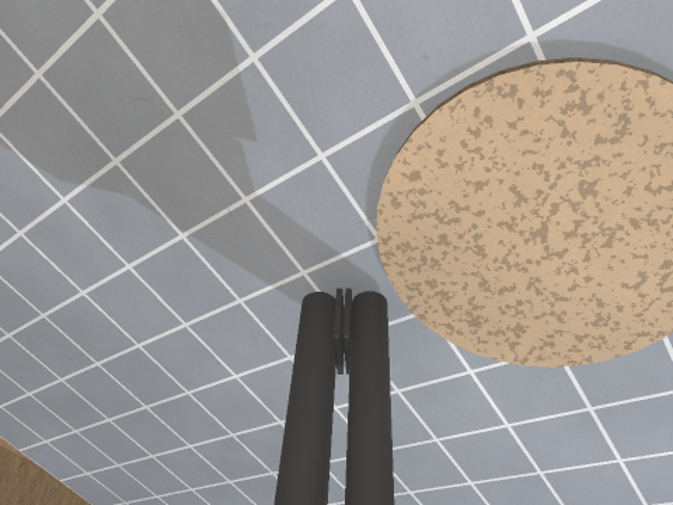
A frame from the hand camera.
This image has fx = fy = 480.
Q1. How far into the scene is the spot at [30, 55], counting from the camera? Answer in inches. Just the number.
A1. 5.5

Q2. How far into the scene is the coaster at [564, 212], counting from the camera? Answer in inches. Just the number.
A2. 4.6

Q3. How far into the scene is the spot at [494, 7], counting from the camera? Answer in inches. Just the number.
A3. 4.0

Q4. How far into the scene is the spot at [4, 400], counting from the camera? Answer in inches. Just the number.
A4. 10.1

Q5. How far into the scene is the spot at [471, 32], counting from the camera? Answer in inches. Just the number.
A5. 4.1

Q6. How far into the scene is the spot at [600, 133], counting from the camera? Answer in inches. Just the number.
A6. 4.1

